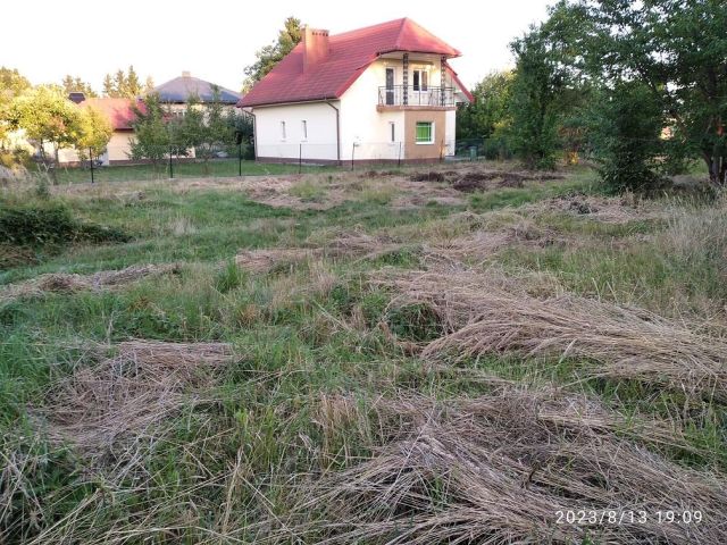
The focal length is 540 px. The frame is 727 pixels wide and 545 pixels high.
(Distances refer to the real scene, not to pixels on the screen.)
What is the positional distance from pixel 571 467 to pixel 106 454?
7.44 feet

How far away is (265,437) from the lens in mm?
2793

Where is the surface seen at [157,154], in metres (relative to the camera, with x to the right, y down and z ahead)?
(-9.29, -5.30, 24.38)

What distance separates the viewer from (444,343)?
13.3 ft

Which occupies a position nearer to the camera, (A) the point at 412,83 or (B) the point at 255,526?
(B) the point at 255,526

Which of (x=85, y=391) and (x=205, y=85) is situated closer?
(x=85, y=391)

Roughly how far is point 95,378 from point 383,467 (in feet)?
6.69

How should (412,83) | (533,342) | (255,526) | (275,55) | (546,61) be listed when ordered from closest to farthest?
(255,526) → (533,342) → (546,61) → (412,83) → (275,55)

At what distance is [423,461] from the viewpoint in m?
2.59

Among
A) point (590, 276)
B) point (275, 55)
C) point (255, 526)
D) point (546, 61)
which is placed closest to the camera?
point (255, 526)

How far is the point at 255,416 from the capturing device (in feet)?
9.91

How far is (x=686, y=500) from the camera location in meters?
2.33

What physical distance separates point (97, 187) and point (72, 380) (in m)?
14.5

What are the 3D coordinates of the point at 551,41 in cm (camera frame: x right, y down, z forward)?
(760, -934, 2186)

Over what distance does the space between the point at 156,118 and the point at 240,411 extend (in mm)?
24598

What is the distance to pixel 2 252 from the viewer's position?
8.03 m

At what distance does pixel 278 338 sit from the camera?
4.12 m

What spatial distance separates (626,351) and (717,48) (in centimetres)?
859

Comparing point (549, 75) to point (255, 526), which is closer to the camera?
point (255, 526)

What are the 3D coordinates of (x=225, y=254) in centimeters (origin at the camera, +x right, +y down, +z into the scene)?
(-202, -26, 791)

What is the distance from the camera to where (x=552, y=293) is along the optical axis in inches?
195

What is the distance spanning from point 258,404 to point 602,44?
11279 mm

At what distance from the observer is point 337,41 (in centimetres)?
3472
